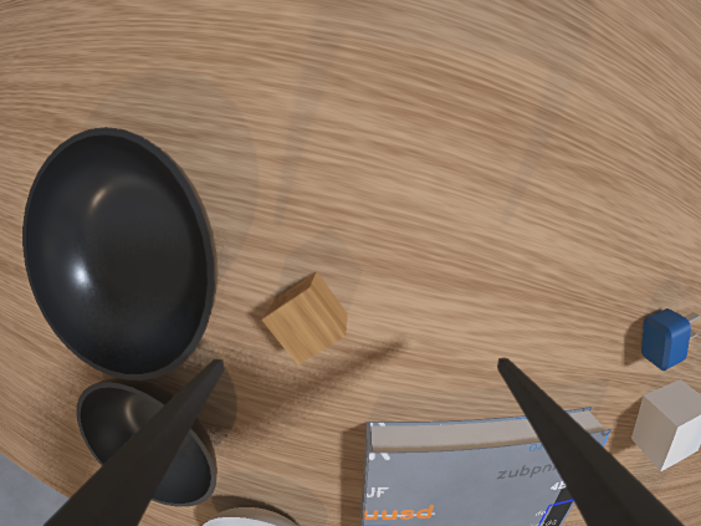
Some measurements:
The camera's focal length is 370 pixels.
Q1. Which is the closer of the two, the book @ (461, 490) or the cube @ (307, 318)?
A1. cube

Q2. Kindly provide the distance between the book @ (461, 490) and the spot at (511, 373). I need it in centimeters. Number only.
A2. 10.5

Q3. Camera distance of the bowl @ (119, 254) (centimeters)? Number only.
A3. 15.8

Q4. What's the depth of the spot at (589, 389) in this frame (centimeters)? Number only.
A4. 17.6

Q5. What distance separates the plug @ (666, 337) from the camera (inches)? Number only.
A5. 5.6

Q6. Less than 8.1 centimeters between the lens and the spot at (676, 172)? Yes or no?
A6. No

